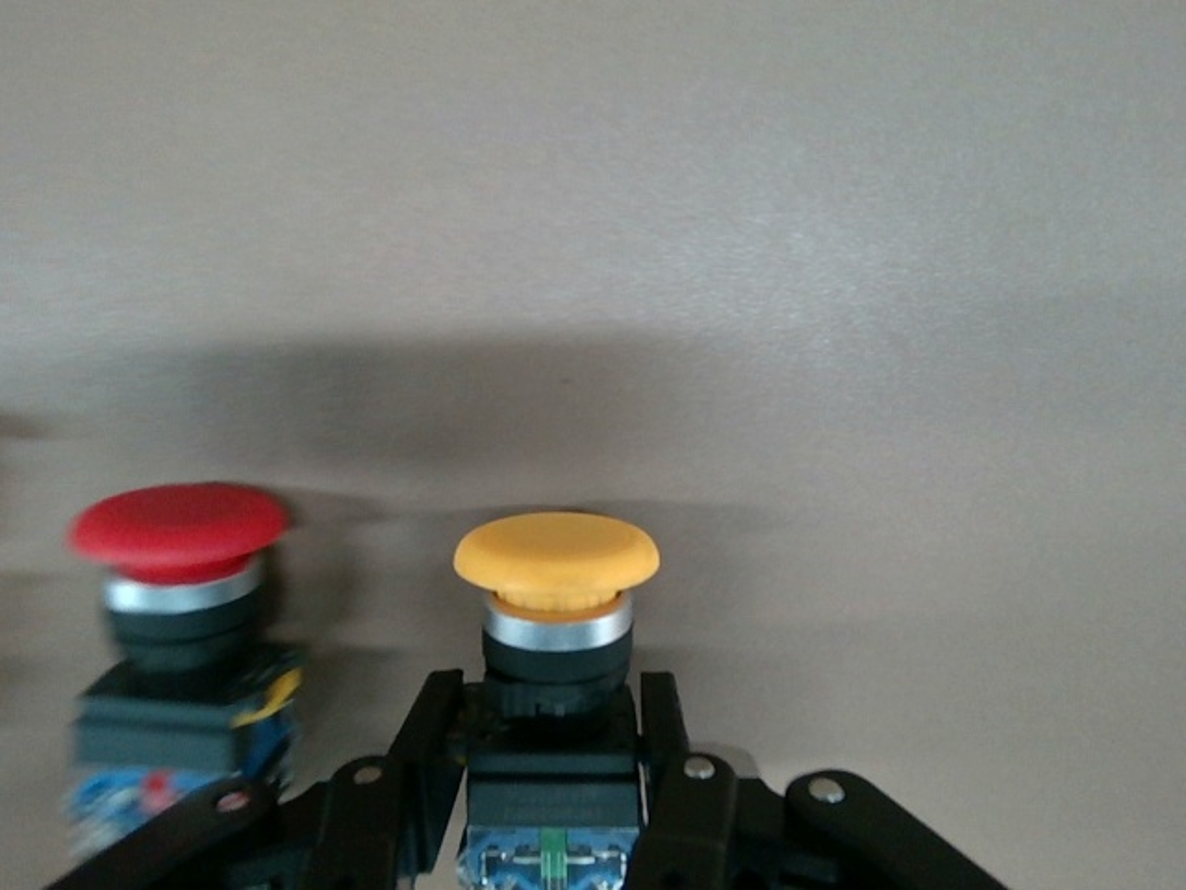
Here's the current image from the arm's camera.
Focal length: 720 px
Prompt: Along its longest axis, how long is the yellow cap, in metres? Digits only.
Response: 0.038

